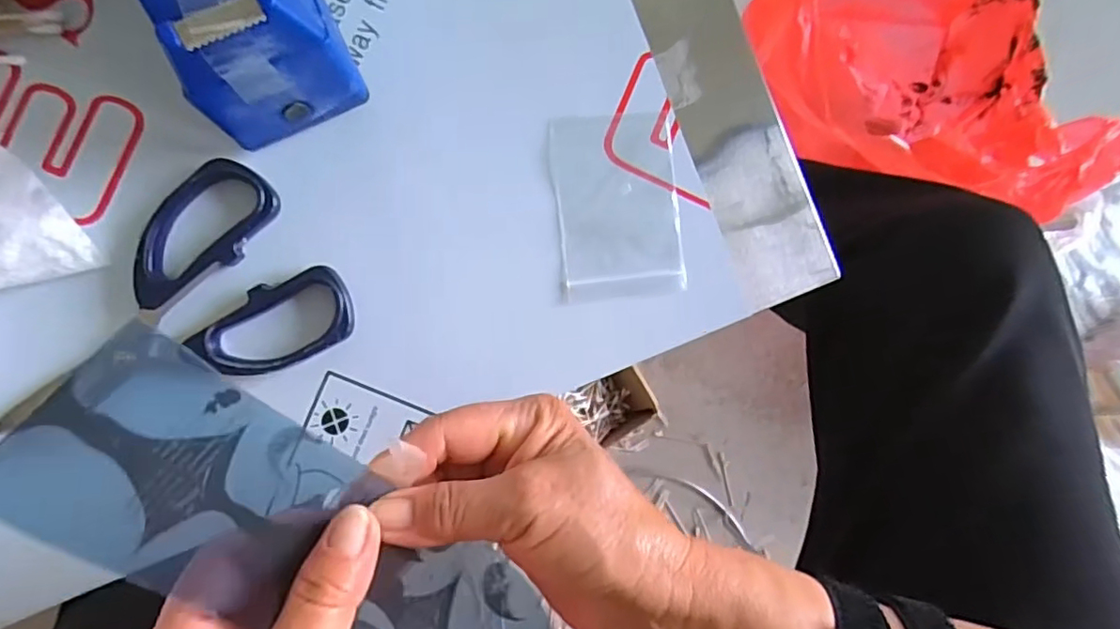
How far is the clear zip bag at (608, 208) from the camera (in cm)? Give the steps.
Edge pixels: (605, 116), (625, 296)
Actual size ≈ 10.2 cm
Apparent size = √((625 − 605)² + (296 − 116)²) = 181 px
Focal length ≈ 590 px
Distance from the camera = focal length × actual size ÷ apparent size = 590 × 10.2 ÷ 181 = 33.2 cm
